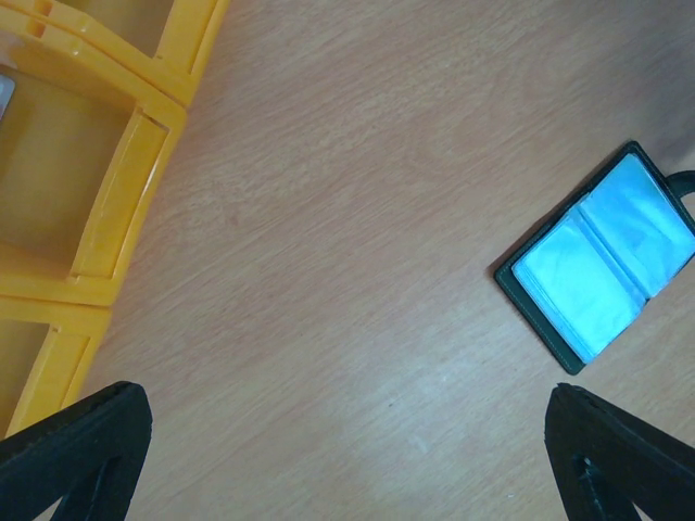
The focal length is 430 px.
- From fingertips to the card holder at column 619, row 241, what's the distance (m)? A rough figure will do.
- around 0.31 meters
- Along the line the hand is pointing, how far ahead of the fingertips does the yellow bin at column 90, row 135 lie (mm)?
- around 188 millimeters
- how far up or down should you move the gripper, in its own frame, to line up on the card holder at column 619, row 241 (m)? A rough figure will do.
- down by 0.06 meters
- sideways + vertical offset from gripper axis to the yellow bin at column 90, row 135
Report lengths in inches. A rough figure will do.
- left by 6 inches and up by 1 inch
